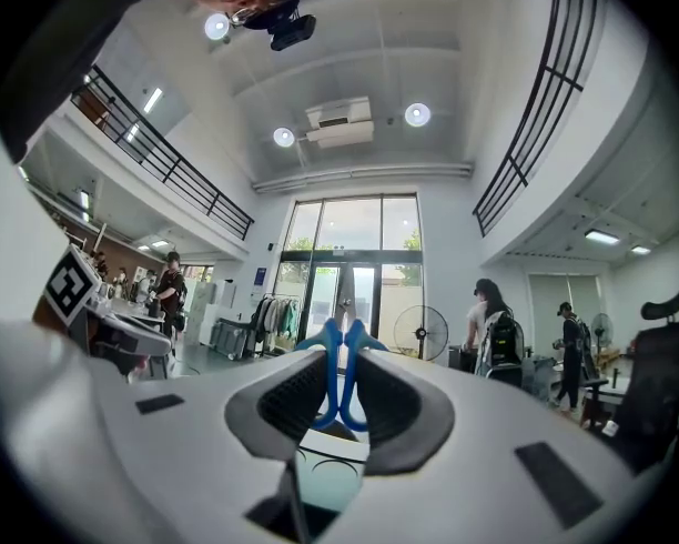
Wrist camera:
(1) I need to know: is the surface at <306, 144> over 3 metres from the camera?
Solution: yes
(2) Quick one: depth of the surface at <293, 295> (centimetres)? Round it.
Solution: 402 centimetres
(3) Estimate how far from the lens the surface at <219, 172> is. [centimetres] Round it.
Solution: 357 centimetres
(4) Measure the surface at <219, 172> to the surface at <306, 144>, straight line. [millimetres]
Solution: 2595 millimetres
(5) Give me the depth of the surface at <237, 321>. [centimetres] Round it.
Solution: 354 centimetres
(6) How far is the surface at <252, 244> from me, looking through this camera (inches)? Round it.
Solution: 178 inches
